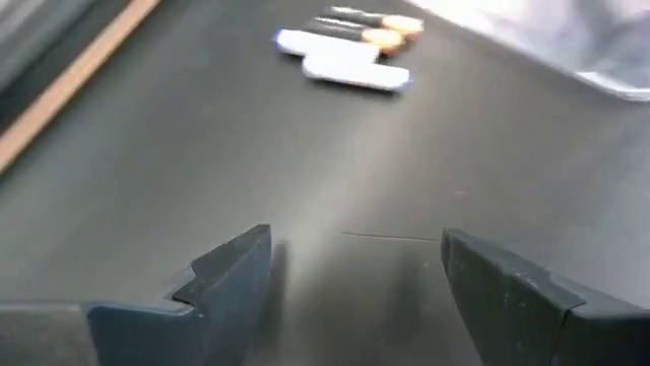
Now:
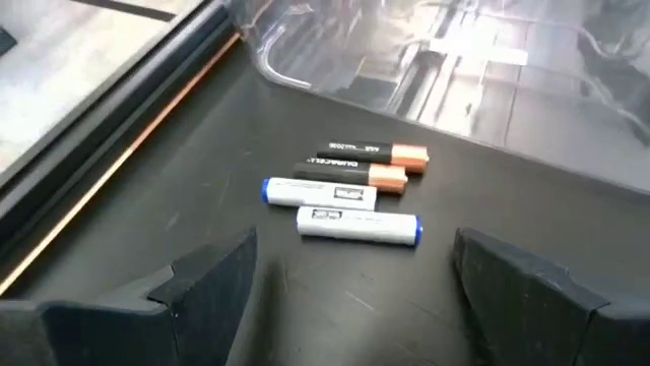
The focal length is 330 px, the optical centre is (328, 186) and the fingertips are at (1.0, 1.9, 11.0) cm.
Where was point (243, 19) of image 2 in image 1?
out of view
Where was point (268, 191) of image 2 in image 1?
[279, 40]
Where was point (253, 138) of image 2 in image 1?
[259, 2]
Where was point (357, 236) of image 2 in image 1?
[357, 83]
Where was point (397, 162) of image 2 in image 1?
[396, 29]
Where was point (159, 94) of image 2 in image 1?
out of view
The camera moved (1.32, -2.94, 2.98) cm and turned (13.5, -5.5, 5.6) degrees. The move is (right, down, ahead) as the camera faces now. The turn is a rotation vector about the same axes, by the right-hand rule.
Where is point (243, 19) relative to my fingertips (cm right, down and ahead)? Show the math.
Same point in image 1: out of view, so can't triangulate
Depth ≈ 19.4 cm
Right of the camera = (x − centre x) × depth / focal length = (243 − 328) × 19.4 / 330 = -5.0 cm
Down from the camera = (y − centre y) × depth / focal length = (19 − 186) × 19.4 / 330 = -9.8 cm
Offset = (right, down, depth) − fingertips = (-5.0, -9.8, 19.4) − (1.0, 1.9, 11.0) = (-6.0, -11.7, 8.4) cm
Between the fingers? no
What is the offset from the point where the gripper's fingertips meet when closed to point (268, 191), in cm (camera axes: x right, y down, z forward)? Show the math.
Same point in image 1: (279, 40)
Lens distortion: small
Without the rotation = (279, 40) rotated by (-13.5, 5.5, -5.6) degrees = (304, 130)
Parallax in y = 130 − 191 = -61 px
Pixels from centre = 130 − 186 = -56 px
Depth = (focal length × move down − pixels from centre × move ahead) / parallax = (330 × (-2.94) − (-56) × 2.98) / (-61) = (-970.2 − (-166.88)) / (-61) = -803.32 / (-61) = 13.2 cm
Right of the camera = (x − centre x) × depth / focal length = (268 − 328) × 13.2 / 330 = -2.4 cm
Down from the camera = (y − centre y) × depth / focal length = (191 − 186) × 13.2 / 330 = 0.2 cm
Offset = (right, down, depth) − fingertips = (-2.4, 0.2, 13.2) − (1.0, 1.9, 11.0) = (-3.4, -1.7, 2.2) cm
Between the fingers? no
